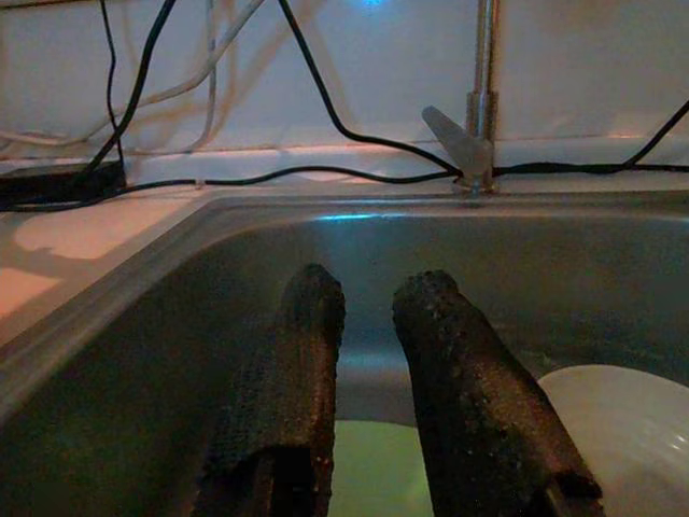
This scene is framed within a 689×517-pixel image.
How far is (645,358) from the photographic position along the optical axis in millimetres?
359

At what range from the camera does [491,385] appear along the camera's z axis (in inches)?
2.47

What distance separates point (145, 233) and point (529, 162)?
371mm

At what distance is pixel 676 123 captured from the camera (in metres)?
0.382

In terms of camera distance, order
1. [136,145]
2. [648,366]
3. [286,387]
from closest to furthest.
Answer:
[286,387]
[648,366]
[136,145]

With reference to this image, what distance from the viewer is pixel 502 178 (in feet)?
1.382

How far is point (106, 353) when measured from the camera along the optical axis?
24.8 centimetres

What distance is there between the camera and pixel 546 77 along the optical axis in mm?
398

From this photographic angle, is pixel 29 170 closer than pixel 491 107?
No

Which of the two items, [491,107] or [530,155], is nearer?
[491,107]

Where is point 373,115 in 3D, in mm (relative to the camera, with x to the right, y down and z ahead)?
(31, -140, 437)

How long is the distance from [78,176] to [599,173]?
54.3 cm

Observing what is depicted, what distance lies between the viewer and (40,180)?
1.555 ft

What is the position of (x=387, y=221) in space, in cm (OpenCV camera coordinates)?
(3.9, -2.8, 38.1)

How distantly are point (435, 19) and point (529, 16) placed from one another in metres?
0.082

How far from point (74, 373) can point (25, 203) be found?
34.2 cm

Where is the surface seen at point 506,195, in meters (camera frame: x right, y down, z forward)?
(0.147, -0.052, 0.384)

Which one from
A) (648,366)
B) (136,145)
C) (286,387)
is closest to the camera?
(286,387)

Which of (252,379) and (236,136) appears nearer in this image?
(252,379)

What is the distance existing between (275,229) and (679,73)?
38.7 centimetres

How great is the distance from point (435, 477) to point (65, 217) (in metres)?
0.476

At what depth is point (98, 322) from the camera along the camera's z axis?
0.250m

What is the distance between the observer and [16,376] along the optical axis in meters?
0.203
